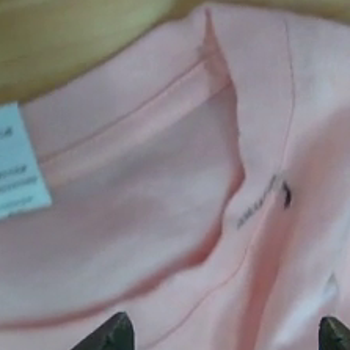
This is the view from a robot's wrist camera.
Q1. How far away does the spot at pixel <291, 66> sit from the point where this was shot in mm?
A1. Estimated at 197 millimetres.

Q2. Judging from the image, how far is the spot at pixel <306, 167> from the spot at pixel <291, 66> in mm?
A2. Estimated: 35 millimetres.

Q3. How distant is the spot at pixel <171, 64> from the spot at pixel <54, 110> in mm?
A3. Somewhere around 40 millimetres.

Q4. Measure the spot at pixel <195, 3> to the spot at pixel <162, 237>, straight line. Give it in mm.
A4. I'd say 82 millimetres.

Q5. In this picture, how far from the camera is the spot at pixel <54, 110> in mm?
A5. The camera is 198 millimetres from the spot at pixel <54, 110>.

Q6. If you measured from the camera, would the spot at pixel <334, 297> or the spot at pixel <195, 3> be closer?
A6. The spot at pixel <195, 3> is closer.

